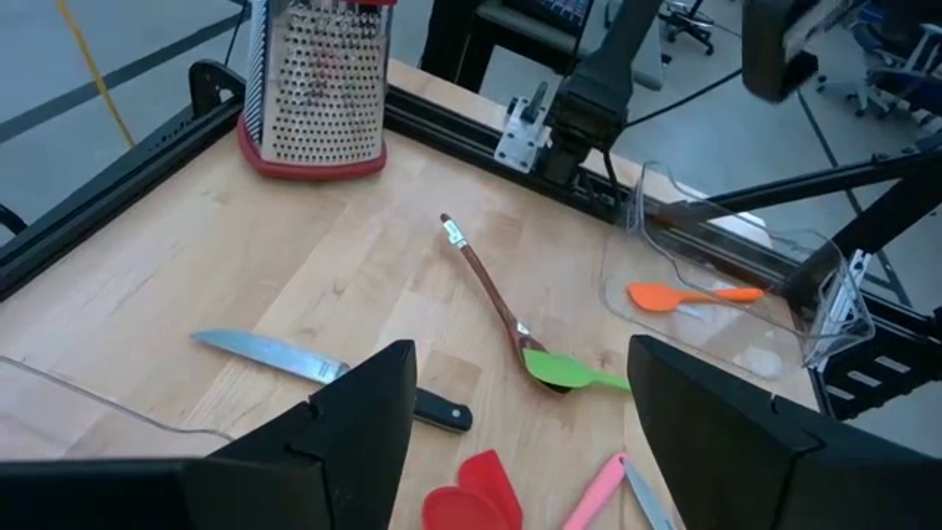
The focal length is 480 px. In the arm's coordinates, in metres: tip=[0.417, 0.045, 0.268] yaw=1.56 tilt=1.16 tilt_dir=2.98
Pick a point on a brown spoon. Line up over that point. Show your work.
Brown spoon: at (518, 333)
Going straight down, the gripper lands: below the image
Error right in the image ≈ 0.113 m
Error up in the image ≈ 0.213 m
Image right, in the arm's axes = (cos(yaw), sin(yaw)) = (cos(1.56), sin(1.56)) = (0.011, 1.000)
Image up, in the arm's axes = (-sin(yaw), cos(yaw)) = (-1.000, 0.011)
Move = error right × image right + error up × image up = 0.113 × (0.011, 1.000) + 0.213 × (-1.000, 0.011) = (-0.212, 0.115) m
New position = tip + move = (0.417, 0.045) + (-0.212, 0.115) = (0.205, 0.160) m
Length of the move = √((-0.212)² + 0.115²) = 0.241 m
Lined up before moving (within 0.02 m)? 0.241 ≥ 0.02, so no
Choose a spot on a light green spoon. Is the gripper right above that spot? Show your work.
Light green spoon: at (561, 370)
Going straight down, the gripper lands: below the image
Error right in the image ≈ 0.148 m
Error up in the image ≈ 0.176 m
Image right, in the arm's axes = (cos(yaw), sin(yaw)) = (cos(1.56), sin(1.56)) = (0.011, 1.000)
Image up, in the arm's axes = (-sin(yaw), cos(yaw)) = (-1.000, 0.011)
Move = error right × image right + error up × image up = 0.148 × (0.011, 1.000) + 0.176 × (-1.000, 0.011) = (-0.174, 0.150) m
New position = tip + move = (0.417, 0.045) + (-0.174, 0.150) = (0.243, 0.195) m
Length of the move = √((-0.174)² + 0.150²) = 0.230 m
Lined up (within 0.02 m)? 0.230 ≥ 0.02, so no
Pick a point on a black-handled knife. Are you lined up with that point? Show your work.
Black-handled knife: at (309, 365)
Going straight down, the gripper lands: below the image
Error right in the image ≈ -0.064 m
Error up in the image ≈ 0.145 m
Image right, in the arm's axes = (cos(yaw), sin(yaw)) = (cos(1.56), sin(1.56)) = (0.011, 1.000)
Image up, in the arm's axes = (-sin(yaw), cos(yaw)) = (-1.000, 0.011)
Move = error right × image right + error up × image up = -0.064 × (0.011, 1.000) + 0.145 × (-1.000, 0.011) = (-0.146, -0.062) m
New position = tip + move = (0.417, 0.045) + (-0.146, -0.062) = (0.271, -0.017) m
Length of the move = √((-0.146)² + (-0.062)²) = 0.159 m
Lined up (within 0.02 m)? 0.159 ≥ 0.02, so no
